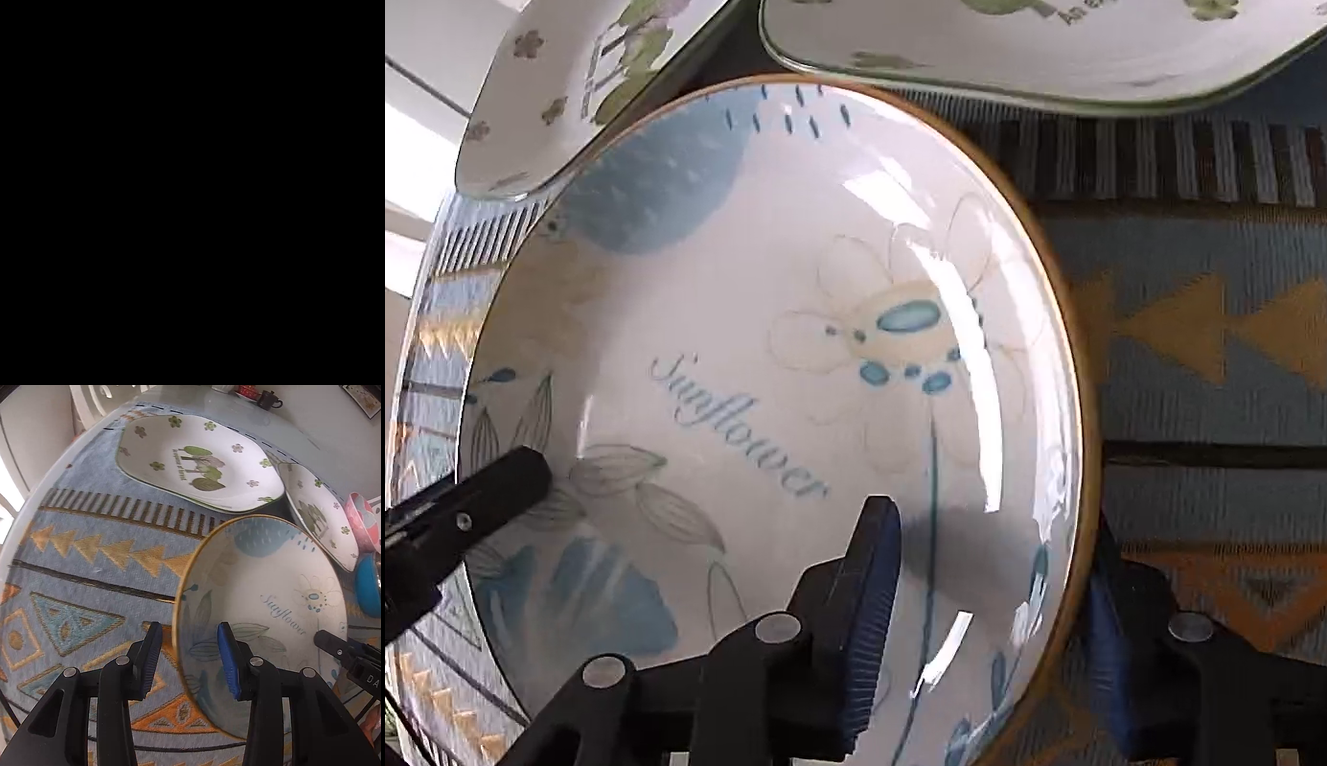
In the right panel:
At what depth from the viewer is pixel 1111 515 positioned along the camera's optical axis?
0.12m

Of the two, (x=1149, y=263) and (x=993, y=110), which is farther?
(x=993, y=110)

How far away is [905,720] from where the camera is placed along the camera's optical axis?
4.38 inches

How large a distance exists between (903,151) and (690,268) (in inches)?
2.97

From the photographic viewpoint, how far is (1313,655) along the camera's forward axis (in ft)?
0.30

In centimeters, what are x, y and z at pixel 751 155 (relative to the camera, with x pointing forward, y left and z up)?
(15.8, 3.2, 6.3)

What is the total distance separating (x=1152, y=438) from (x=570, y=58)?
1.015ft

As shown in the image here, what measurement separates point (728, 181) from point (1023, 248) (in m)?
0.10

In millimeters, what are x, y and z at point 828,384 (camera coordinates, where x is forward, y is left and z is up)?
(143, 7, -1)

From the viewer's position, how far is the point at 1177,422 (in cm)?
11.5

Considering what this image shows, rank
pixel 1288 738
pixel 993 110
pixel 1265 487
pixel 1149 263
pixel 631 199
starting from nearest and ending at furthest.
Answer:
pixel 1288 738 → pixel 1265 487 → pixel 1149 263 → pixel 993 110 → pixel 631 199

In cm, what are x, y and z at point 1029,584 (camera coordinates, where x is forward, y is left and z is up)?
(10.5, -3.2, -3.9)

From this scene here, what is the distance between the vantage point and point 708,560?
14.9 centimetres

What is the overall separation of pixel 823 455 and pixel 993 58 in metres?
0.12

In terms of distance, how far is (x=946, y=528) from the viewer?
0.12m

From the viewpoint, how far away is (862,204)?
0.14 metres

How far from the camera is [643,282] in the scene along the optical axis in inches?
6.99

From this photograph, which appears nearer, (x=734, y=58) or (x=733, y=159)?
(x=733, y=159)

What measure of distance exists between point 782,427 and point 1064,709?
9.5cm

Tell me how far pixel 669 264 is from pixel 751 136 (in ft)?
0.15

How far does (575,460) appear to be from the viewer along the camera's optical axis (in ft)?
0.58

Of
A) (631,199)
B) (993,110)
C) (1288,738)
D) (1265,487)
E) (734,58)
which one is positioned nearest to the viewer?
(1288,738)

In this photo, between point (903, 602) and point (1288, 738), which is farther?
point (903, 602)
